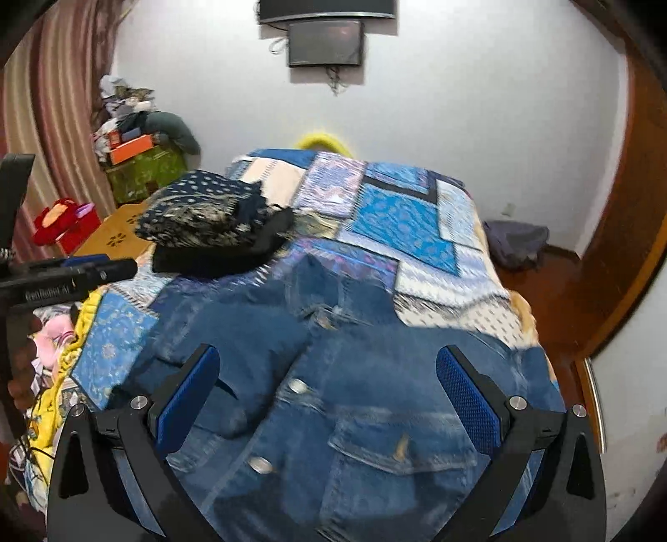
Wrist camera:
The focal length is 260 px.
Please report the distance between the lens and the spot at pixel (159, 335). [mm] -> about 311 mm
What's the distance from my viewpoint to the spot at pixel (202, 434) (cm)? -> about 20.0 cm
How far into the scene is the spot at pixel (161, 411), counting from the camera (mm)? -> about 61 mm
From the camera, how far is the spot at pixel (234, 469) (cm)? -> about 16.8 cm
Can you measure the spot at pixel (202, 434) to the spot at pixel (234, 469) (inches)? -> about 2.2 in
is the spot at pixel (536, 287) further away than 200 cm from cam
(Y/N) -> N
